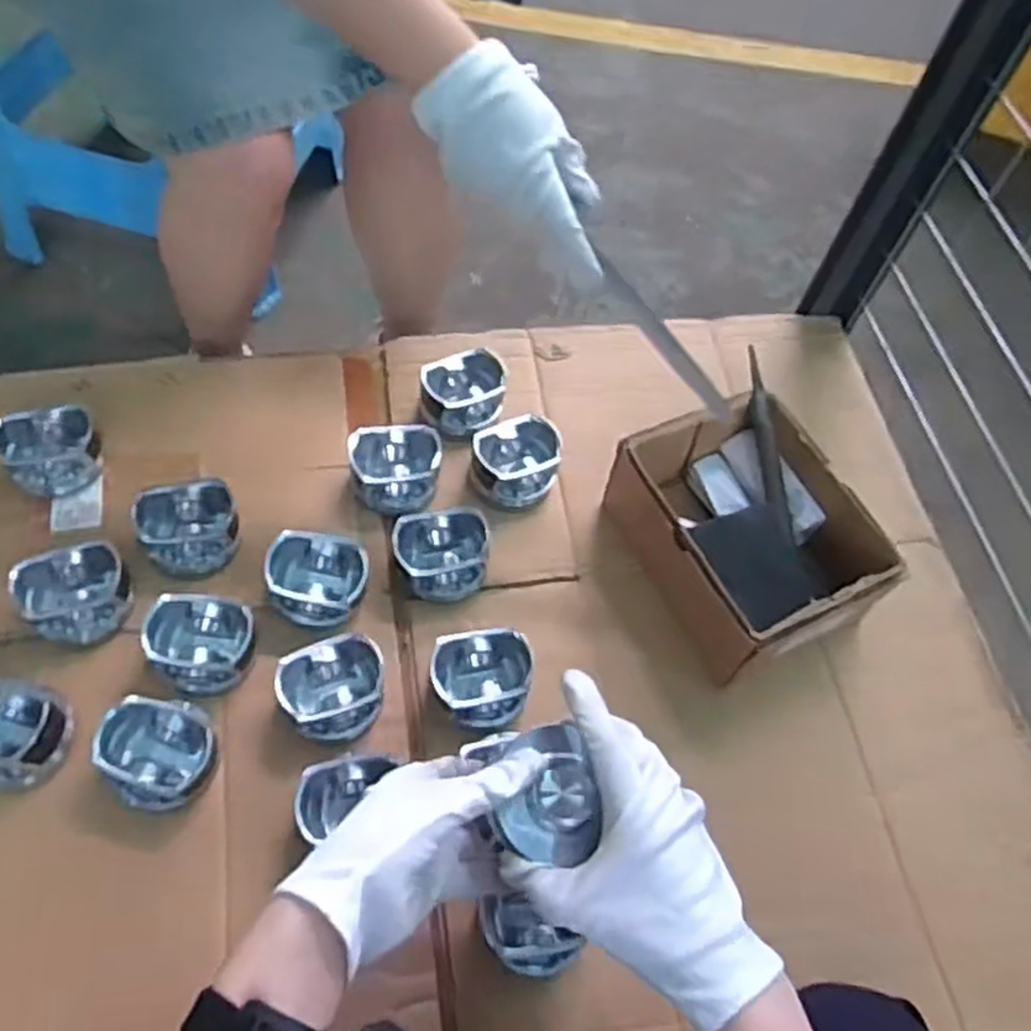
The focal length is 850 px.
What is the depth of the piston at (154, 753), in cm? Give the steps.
Endpoints: (91, 753), (217, 753)
True size ≈ 9.0 cm
Size in pixels = 217 − 91 = 126 px
Distance from the camera = focal length × true size ÷ size in pixels = 850 × 9.0 ÷ 126 = 60.7 cm
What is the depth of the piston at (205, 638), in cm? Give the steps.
Endpoints: (140, 644), (256, 644)
True size ≈ 8.7 cm
Size in pixels = 256 − 140 = 116 px
Distance from the camera = focal length × true size ÷ size in pixels = 850 × 8.7 ÷ 116 = 63.7 cm
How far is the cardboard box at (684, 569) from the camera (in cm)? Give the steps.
Endpoints: (673, 419), (821, 637)
True size ≈ 22.1 cm
Size in pixels = √((821 − 673)² + (637 − 419)²) = 263 px
Distance from the camera = focal length × true size ÷ size in pixels = 850 × 22.1 ÷ 263 = 71.4 cm
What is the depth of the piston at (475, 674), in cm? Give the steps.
Endpoints: (429, 679), (532, 679)
True size ≈ 7.9 cm
Size in pixels = 532 − 429 = 103 px
Distance from the camera = focal length × true size ÷ size in pixels = 850 × 7.9 ÷ 103 = 65.2 cm
